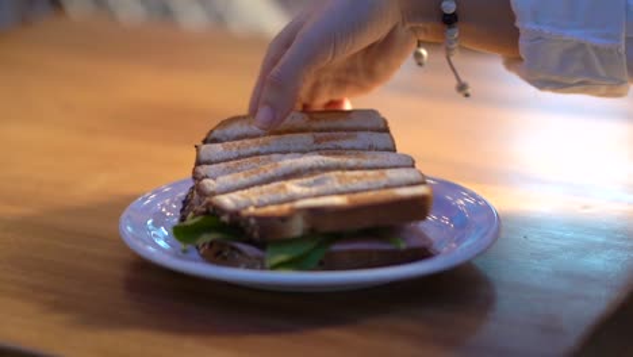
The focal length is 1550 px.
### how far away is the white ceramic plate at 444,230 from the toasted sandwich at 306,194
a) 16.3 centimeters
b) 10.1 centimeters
b

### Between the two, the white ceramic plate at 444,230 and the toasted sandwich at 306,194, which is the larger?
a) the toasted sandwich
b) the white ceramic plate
b

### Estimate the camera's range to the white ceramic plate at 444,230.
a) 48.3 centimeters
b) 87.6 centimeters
b

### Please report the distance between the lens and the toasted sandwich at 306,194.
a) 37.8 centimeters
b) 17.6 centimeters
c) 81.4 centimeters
c

